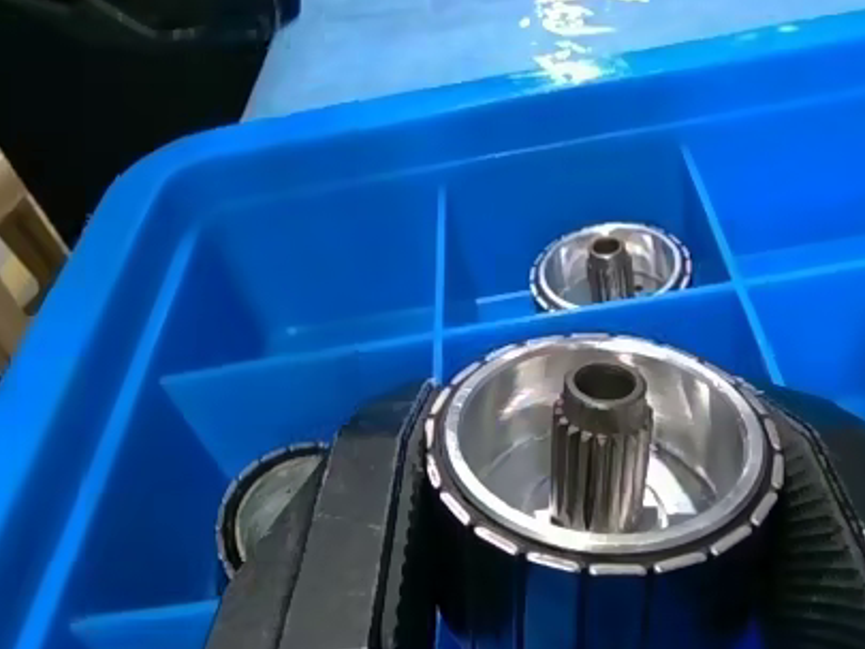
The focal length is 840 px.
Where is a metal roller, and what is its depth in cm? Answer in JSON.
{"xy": [601, 502], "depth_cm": 7.6}
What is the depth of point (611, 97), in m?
0.161
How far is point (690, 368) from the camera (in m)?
0.086
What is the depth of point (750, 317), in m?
0.136
